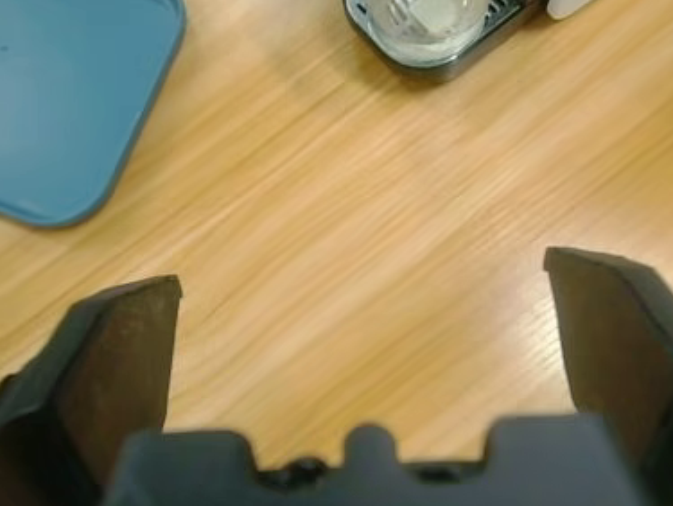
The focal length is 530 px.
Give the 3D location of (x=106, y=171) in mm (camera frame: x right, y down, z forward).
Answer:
(-133, -46, 323)

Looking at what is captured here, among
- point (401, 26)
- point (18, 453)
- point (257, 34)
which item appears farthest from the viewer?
point (257, 34)

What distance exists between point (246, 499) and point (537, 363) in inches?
10.09

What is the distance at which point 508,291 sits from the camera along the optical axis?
0.287m

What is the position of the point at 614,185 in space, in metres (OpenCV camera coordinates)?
(0.155, -0.037, 0.298)

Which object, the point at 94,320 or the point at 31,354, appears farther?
the point at 31,354

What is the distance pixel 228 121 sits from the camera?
0.327 metres

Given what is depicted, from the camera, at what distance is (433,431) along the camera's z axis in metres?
0.271

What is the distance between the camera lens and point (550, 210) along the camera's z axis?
0.297 m

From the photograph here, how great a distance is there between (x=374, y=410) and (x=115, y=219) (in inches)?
7.22

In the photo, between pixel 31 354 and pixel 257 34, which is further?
pixel 257 34

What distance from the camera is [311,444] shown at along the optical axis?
0.900ft

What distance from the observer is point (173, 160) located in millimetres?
323

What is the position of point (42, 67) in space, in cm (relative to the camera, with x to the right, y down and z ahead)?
(-17.8, -11.1, 34.4)

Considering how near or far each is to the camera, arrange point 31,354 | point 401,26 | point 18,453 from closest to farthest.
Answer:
point 18,453 < point 401,26 < point 31,354

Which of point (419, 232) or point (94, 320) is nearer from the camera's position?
point (94, 320)

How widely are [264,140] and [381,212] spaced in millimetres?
81

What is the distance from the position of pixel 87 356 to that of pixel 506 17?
0.966ft

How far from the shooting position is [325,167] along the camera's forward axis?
315 millimetres

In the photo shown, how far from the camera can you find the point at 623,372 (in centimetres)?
8.9

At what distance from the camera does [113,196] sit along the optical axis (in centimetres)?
32.0

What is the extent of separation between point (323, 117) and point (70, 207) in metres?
0.155
